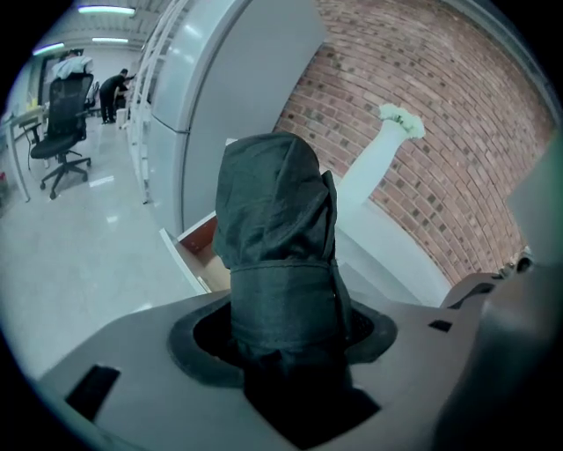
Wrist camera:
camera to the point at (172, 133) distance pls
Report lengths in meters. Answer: 0.330 meters
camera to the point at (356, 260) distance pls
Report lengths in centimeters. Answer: 24.4 centimeters
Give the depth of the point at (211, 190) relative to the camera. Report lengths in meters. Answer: 0.654 meters
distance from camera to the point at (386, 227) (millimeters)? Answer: 340 millimeters
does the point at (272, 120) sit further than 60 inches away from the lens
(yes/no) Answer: no
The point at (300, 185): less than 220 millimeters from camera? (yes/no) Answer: yes
